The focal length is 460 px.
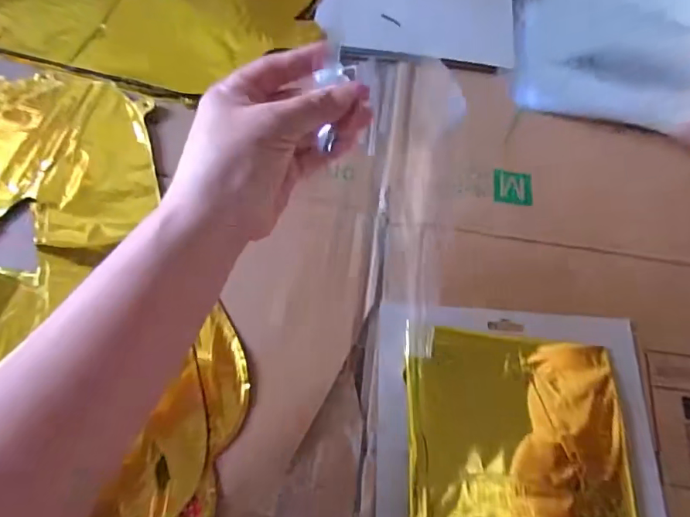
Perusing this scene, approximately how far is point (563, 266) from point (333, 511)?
0.26 m

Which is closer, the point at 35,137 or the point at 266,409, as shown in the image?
the point at 266,409

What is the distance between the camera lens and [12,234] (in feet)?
1.20

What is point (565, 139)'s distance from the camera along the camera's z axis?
42.5cm

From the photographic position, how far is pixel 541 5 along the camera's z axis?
0.48 metres

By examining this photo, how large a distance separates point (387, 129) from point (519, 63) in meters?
0.16

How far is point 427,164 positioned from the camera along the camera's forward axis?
407 millimetres

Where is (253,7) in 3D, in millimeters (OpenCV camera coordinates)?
(-97, -264, 457)

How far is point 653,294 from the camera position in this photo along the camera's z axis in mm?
376

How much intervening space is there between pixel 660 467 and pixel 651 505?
2.6 centimetres

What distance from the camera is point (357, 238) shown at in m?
0.38

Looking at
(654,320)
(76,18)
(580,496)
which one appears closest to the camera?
(580,496)

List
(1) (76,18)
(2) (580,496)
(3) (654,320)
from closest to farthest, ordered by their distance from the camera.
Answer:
(2) (580,496) < (3) (654,320) < (1) (76,18)

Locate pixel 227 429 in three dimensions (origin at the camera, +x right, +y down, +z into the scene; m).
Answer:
(-0.083, 0.119, 0.332)

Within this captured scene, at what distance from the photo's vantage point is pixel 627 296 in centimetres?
37.9

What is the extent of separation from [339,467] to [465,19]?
462mm

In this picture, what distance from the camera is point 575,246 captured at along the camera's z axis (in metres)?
0.39

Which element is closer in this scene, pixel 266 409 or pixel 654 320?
pixel 266 409

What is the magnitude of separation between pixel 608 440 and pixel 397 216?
0.22 metres

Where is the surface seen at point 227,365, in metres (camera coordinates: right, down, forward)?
(-0.087, 0.077, 0.341)

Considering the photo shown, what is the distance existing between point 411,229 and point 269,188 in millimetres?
169

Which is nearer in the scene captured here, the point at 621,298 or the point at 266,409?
the point at 266,409

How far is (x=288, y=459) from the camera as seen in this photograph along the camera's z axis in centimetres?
33.1
